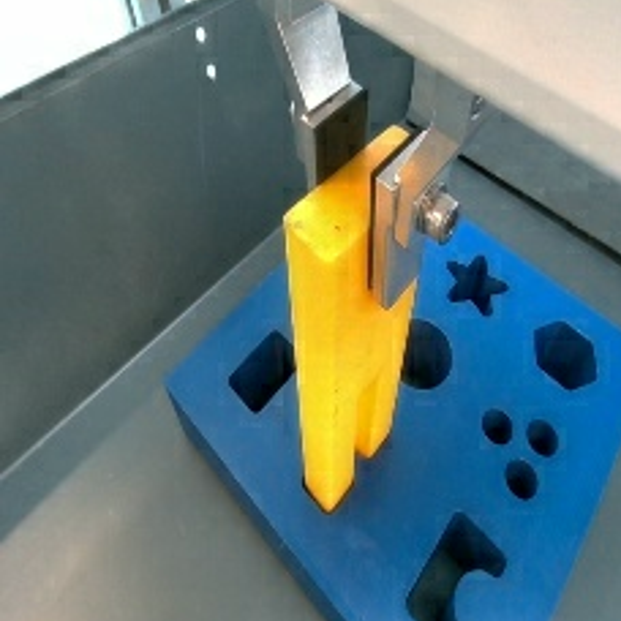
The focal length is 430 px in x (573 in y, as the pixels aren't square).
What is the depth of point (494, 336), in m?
0.28
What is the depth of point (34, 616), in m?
0.24
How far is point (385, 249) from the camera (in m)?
0.13
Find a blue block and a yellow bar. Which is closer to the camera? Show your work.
Blue block: at (448, 559), depth ≈ 26.1 cm
Yellow bar: at (349, 352), depth ≈ 16.0 cm
Compare the depths: 16.0 < 26.1
Closer: yellow bar
